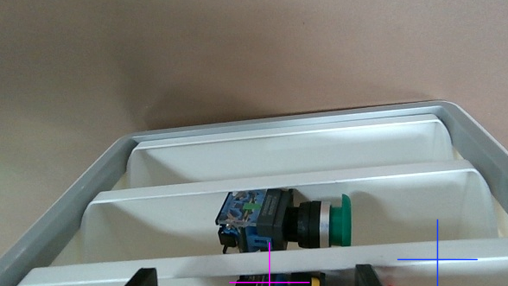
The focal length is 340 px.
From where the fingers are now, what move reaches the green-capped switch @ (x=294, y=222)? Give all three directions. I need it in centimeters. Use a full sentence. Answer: I can touch the green-capped switch @ (x=294, y=222) with my fingertips by moving 1.9 centimeters right, 1.4 centimeters up and 3.8 centimeters forward.
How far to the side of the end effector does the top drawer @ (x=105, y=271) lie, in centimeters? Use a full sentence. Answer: With respect to the gripper tips, the lateral displacement of the top drawer @ (x=105, y=271) is 7.8 centimeters left.
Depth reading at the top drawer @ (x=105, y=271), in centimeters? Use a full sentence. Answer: The camera is separated from the top drawer @ (x=105, y=271) by 16.9 centimeters.
